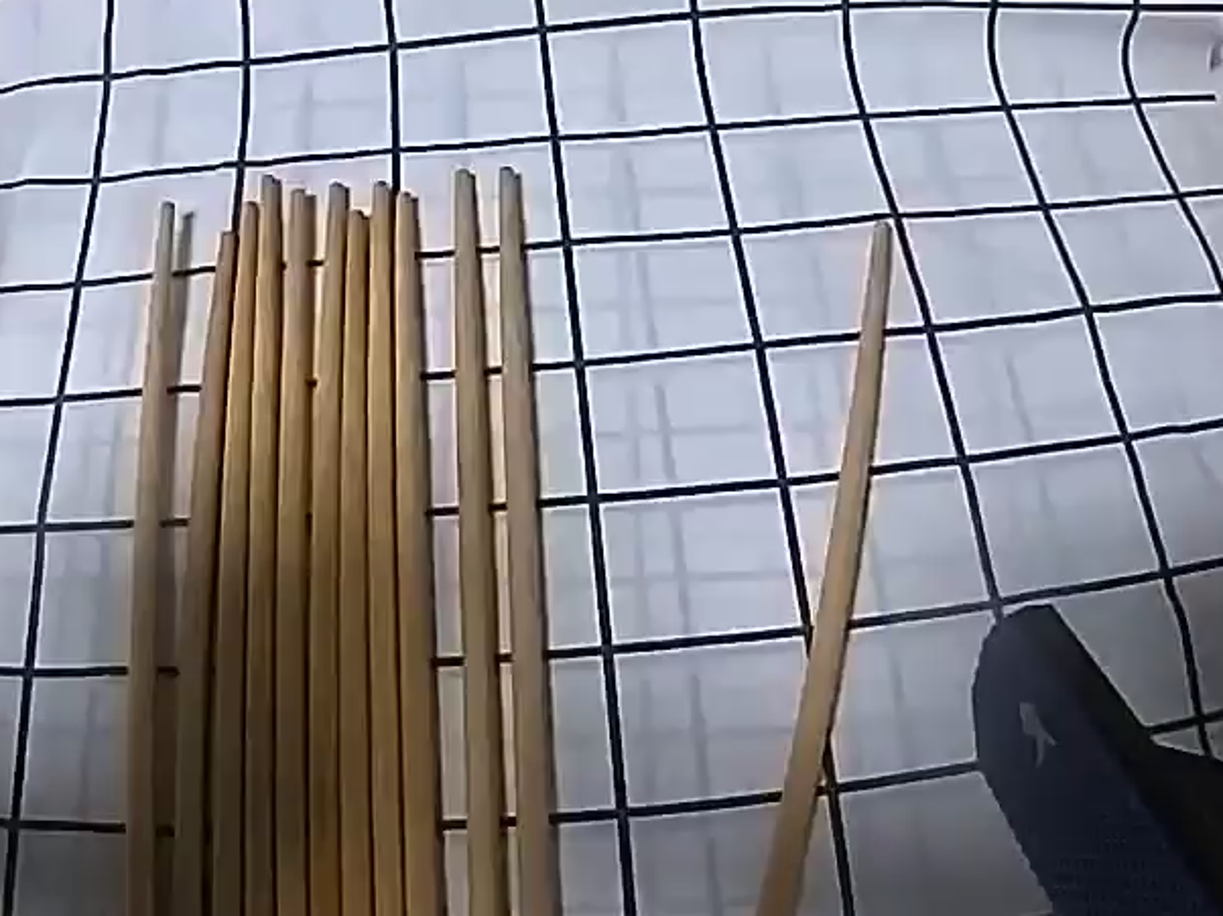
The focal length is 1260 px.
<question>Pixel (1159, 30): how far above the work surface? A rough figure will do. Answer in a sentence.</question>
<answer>Pixel (1159, 30) is 2 centimeters above the work surface.</answer>
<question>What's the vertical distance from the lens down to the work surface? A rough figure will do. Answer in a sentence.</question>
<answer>The lens's height over the work surface is 28 centimeters.</answer>
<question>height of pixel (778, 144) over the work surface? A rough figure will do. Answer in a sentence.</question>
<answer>Measured up from the work surface, pixel (778, 144) is at 0 centimeters.</answer>
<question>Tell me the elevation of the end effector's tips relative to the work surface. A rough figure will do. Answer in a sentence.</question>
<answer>To bring its tips level with the work surface, the hand must descend 15 centimeters.</answer>
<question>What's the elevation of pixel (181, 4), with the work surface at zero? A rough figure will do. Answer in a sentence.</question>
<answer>Pixel (181, 4) is 2 centimeters above the work surface.</answer>
